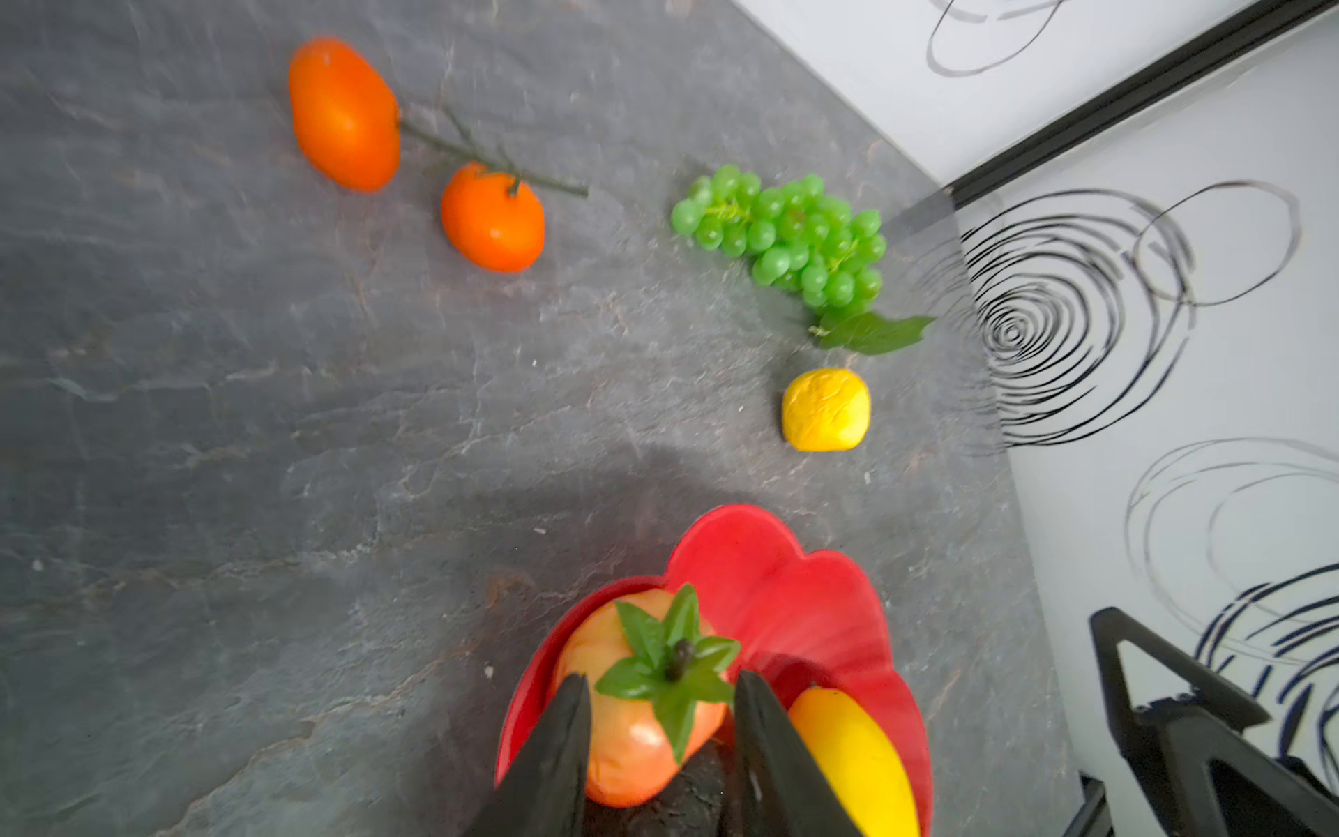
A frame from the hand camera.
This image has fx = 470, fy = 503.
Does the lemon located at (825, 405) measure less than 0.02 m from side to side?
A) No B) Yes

A)

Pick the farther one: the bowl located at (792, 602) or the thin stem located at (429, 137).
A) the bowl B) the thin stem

A)

